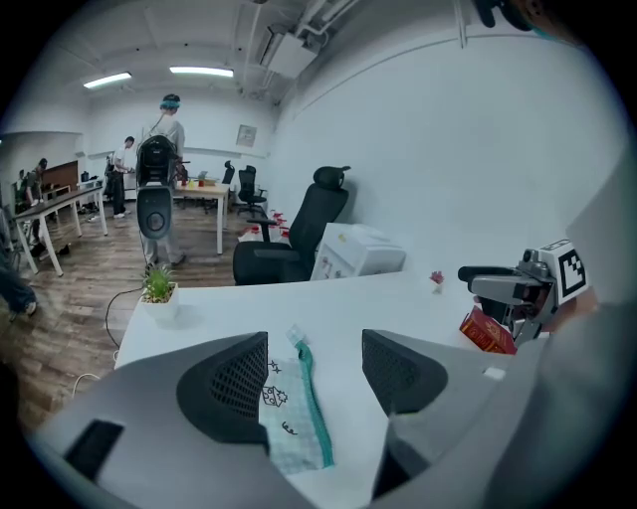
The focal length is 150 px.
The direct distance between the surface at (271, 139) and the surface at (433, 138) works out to 439.4 centimetres.
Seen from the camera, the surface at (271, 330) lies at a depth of 23.6 centimetres.
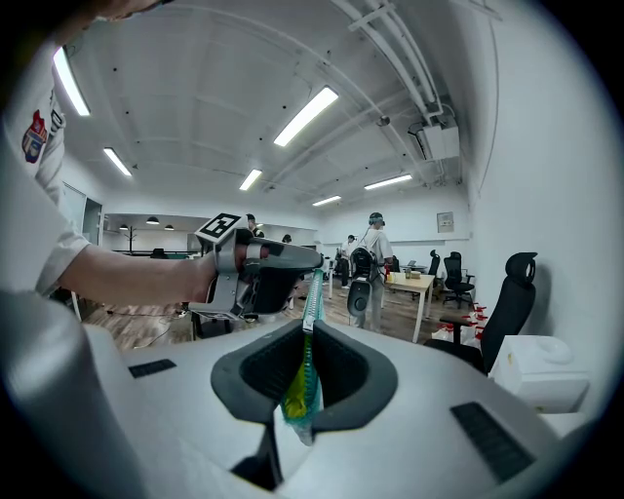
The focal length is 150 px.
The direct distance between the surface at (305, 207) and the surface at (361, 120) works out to 434.1 centimetres.
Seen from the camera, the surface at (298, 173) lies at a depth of 424.4 centimetres.
